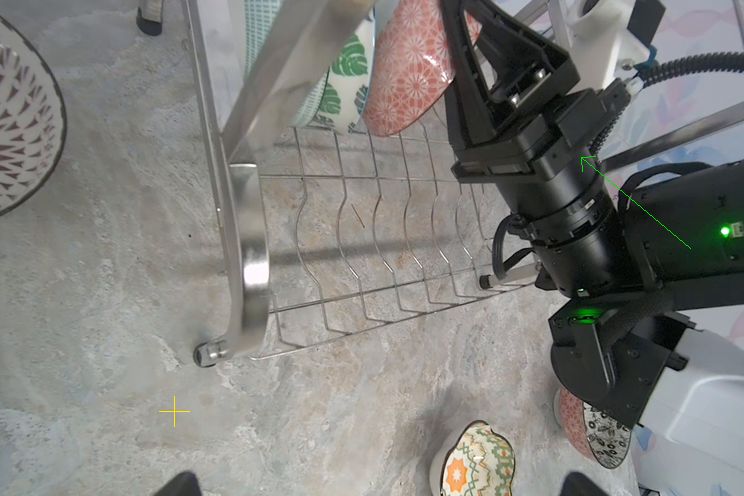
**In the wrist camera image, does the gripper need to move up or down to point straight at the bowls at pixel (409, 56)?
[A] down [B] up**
B

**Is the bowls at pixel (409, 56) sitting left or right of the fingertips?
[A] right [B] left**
A

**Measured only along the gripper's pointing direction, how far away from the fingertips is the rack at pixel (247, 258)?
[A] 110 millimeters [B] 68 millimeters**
B

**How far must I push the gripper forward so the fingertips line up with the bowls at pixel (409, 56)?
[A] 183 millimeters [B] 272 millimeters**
A

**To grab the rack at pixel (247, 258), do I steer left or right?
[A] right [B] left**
B

